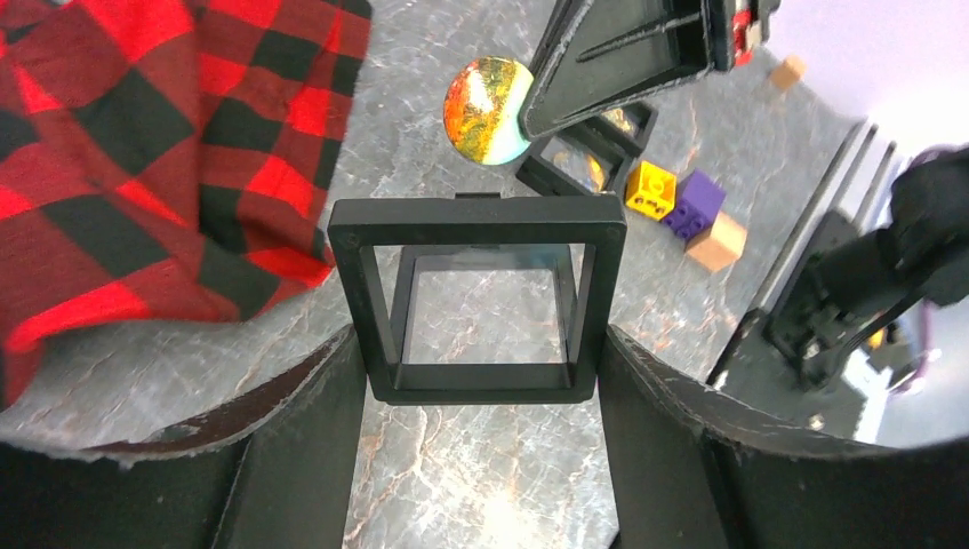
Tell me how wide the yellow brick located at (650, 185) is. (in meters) 0.039 m
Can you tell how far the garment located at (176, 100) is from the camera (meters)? 0.234 m
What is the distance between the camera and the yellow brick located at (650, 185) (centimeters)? 37.8 cm
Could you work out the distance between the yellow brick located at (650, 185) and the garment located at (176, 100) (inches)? 12.2 in
